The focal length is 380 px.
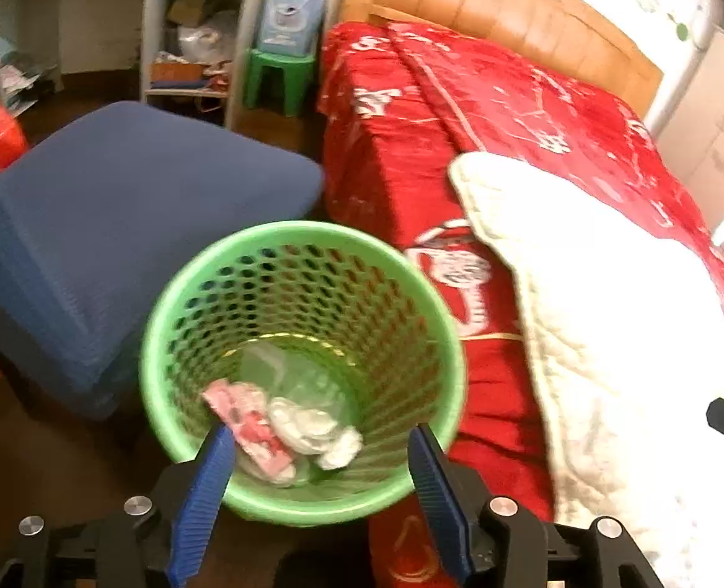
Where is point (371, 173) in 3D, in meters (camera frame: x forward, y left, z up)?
(0.615, -0.019, 0.201)

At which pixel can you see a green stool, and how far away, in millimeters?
(294, 85), 1434 millimeters

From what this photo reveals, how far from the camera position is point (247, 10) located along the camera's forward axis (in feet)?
3.352

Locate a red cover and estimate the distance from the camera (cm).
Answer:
(473, 131), 60.4 cm

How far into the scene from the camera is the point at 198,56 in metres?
1.146

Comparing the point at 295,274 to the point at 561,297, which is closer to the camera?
the point at 561,297

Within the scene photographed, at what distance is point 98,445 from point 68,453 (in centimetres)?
6.9

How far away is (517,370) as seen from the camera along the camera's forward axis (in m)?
0.324

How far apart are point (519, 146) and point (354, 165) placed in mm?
315

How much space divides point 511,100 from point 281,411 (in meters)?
1.010

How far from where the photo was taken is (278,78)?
1.445 meters

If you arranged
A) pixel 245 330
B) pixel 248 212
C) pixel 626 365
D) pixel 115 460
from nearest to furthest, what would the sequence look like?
pixel 626 365 → pixel 248 212 → pixel 245 330 → pixel 115 460

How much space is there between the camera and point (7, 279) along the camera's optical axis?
12.6 cm

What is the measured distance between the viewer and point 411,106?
0.738 metres

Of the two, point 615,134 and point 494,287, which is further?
point 615,134

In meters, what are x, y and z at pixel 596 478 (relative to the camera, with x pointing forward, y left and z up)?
(0.219, -0.178, -0.128)

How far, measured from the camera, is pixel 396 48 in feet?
3.410

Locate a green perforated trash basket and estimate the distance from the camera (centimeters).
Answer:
[300, 243], 37.8 centimeters

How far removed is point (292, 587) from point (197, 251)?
1.731ft

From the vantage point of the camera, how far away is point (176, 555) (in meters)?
0.056

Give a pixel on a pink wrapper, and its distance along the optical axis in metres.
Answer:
(245, 422), 0.408 metres

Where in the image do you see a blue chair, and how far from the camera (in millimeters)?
(83,207), 337 millimeters
